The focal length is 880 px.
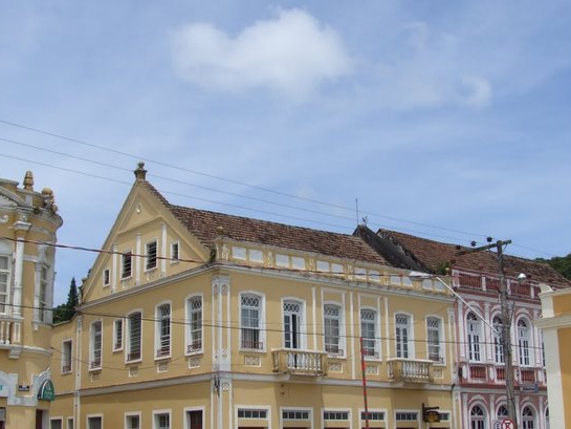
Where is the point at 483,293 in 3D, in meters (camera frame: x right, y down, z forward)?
(9.24, 3.69, 41.11)

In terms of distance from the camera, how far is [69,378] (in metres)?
40.9

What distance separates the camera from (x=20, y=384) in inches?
1019

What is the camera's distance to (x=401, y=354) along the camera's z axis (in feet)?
123

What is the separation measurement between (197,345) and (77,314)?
35.8 ft

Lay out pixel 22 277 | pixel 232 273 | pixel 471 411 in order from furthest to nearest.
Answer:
pixel 471 411 → pixel 232 273 → pixel 22 277

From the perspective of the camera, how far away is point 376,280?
37.2m

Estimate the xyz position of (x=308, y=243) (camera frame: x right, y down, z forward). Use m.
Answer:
(0.99, 1.28, 37.93)

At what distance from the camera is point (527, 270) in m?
47.0

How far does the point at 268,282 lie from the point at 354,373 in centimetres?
545

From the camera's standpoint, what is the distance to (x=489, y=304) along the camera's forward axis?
41.4 metres

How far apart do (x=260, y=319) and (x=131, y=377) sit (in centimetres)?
704

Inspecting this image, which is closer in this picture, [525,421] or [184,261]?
[184,261]

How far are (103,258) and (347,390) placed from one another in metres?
13.1

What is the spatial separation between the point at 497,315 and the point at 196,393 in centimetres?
1658

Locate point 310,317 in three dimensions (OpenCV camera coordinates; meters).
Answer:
(0.99, 4.07, 34.55)

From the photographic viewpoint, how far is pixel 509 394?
98.1 feet

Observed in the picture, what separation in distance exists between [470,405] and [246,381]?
12427 millimetres

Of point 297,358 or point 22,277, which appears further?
point 297,358

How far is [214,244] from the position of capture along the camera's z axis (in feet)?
107

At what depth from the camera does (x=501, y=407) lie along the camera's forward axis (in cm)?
4080

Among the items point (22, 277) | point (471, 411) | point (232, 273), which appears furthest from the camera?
point (471, 411)

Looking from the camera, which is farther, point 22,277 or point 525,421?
point 525,421
